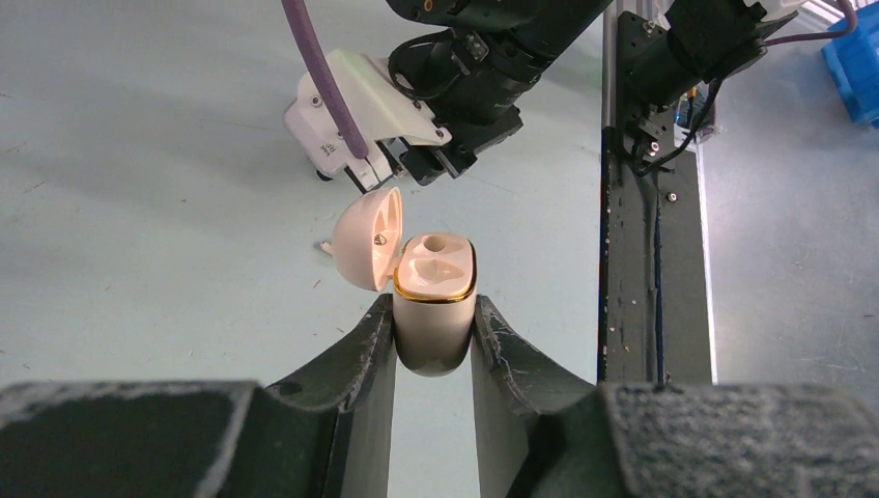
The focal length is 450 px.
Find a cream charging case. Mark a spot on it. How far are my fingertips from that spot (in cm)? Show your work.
Where the fingertips would meet: pixel (437, 307), depth ≈ 14.9 cm
Cream charging case: pixel (428, 270), depth ≈ 12.3 cm
Forward = object depth − fingertip depth = 12.3 − 14.9 = -2.6 cm
Right of the fingertips ≈ -0.2 cm
Down from the fingertips ≈ -1.3 cm
Total distance = √(forward² + right² + down²) = √((-2.6)² + (-0.2)² + (-1.3)²) = 2.9 cm
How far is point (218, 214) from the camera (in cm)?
31.3
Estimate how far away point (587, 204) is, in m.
0.430
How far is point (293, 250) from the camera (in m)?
0.323
